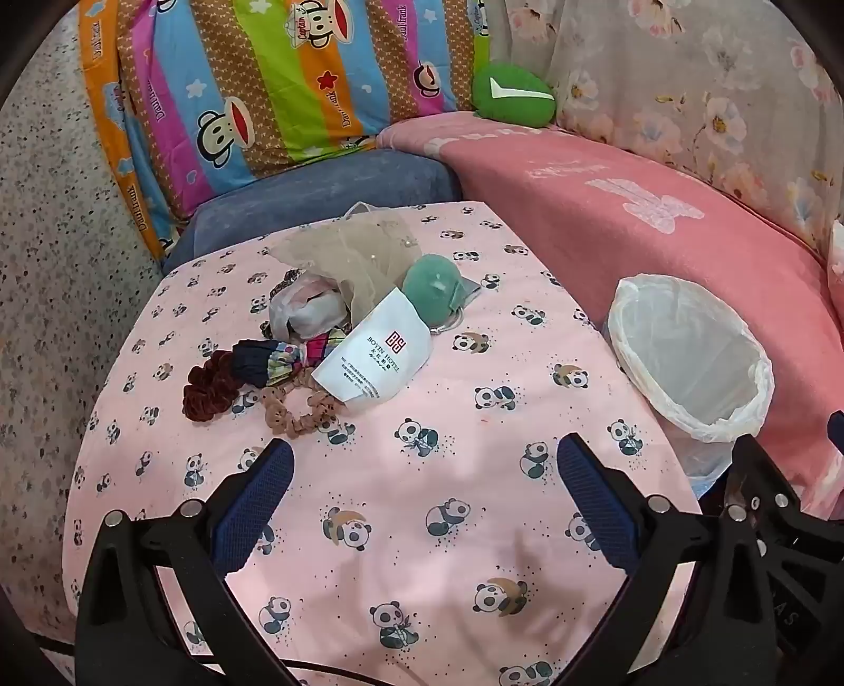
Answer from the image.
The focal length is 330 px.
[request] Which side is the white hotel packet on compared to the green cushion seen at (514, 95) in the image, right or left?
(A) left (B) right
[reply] A
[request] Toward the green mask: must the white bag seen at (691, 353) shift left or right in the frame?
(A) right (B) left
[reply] B
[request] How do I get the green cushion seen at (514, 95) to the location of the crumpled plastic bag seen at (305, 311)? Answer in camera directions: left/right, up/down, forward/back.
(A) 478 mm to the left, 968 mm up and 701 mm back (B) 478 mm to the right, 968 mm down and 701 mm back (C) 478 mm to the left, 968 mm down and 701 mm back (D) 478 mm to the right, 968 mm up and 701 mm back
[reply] C
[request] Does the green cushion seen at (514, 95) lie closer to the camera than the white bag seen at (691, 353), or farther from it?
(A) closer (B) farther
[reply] B
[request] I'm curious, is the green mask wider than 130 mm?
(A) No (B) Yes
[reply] A
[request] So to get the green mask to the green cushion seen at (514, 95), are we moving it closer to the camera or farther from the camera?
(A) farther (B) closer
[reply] A
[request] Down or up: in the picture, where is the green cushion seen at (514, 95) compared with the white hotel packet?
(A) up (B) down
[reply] A
